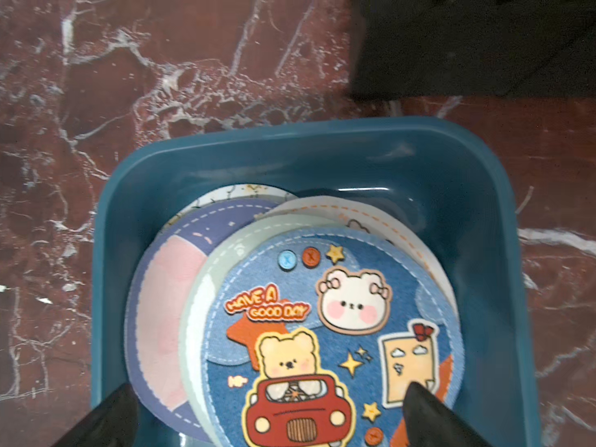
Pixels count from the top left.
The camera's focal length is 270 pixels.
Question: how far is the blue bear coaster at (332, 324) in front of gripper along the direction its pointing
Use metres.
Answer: The blue bear coaster at (332, 324): 0.087 m.

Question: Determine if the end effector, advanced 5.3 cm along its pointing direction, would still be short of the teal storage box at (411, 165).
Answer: Yes

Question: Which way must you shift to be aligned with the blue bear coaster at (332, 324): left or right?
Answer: Right!

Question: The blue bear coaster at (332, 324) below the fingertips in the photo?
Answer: No.

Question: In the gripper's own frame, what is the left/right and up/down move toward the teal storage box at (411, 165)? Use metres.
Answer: The in-plane displacement from the gripper axis to the teal storage box at (411, 165) amounts to 0.097 m to the right and 0.047 m up.

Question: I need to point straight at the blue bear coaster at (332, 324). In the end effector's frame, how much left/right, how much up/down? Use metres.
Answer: To line the gripper up with the blue bear coaster at (332, 324) in its own frame, it should move 0.045 m to the right and 0.049 m down.

